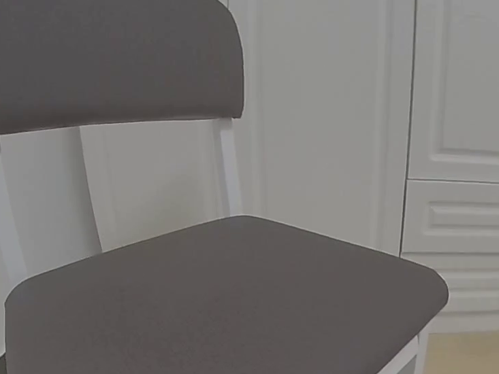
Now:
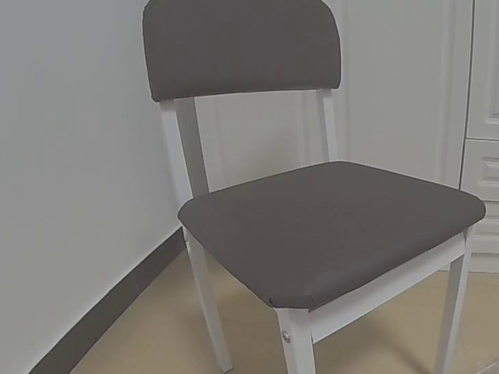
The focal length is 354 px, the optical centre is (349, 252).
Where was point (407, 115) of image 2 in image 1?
[336, 153]
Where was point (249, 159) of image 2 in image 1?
[145, 209]
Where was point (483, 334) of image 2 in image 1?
out of view
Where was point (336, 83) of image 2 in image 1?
[238, 110]
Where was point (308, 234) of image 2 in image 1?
[149, 367]
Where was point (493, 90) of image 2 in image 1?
[439, 121]
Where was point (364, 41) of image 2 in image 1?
[283, 61]
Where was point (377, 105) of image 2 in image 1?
[299, 141]
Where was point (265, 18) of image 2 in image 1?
[136, 19]
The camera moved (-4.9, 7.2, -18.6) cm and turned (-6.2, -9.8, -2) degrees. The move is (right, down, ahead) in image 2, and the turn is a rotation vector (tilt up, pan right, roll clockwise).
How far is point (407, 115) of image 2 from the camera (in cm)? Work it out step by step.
Same point in image 1: (336, 153)
Lens distortion: too large to triangulate
Depth ≈ 92.6 cm
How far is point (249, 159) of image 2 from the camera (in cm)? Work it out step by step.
Same point in image 1: (145, 209)
Lens distortion: too large to triangulate
Depth ≈ 103.4 cm
